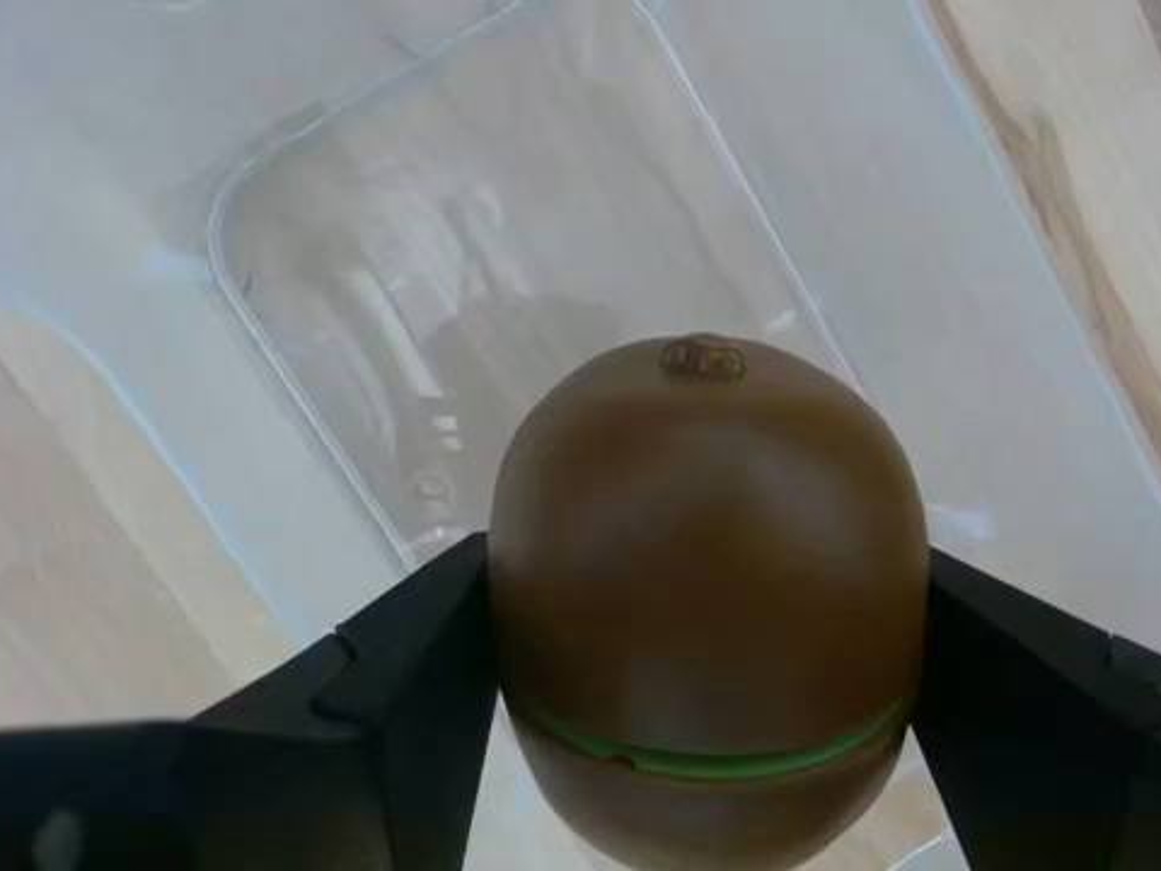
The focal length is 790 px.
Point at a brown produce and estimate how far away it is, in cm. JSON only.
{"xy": [709, 540], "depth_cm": 7.9}
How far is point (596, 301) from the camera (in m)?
0.19
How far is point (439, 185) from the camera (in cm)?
18.4
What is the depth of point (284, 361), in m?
0.19
